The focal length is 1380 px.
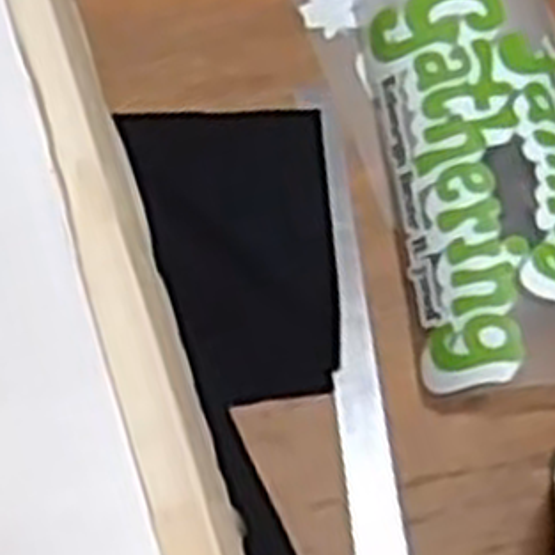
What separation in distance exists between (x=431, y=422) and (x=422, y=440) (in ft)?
0.038

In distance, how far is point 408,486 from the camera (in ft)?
2.454

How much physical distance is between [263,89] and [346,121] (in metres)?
0.052

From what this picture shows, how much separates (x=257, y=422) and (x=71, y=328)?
201 mm

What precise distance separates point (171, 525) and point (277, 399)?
0.209 m

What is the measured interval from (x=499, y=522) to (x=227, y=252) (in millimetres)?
206

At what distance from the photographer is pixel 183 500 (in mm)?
555

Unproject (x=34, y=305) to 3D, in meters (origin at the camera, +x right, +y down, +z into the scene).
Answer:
(-0.101, 0.012, 0.571)

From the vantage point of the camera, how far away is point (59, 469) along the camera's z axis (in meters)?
0.549

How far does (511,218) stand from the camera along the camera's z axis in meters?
0.770

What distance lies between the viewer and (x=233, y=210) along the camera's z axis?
2.582 feet

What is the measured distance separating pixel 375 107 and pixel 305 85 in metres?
0.042

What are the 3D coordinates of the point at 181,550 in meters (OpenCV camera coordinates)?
(-0.038, 0.108, 0.545)

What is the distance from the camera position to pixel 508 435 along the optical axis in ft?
2.509

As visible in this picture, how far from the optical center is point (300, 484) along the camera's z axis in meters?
0.737

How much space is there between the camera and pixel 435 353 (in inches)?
29.80

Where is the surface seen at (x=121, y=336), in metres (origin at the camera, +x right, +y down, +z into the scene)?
(-0.065, 0.024, 0.574)

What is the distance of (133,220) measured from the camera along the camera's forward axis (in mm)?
608
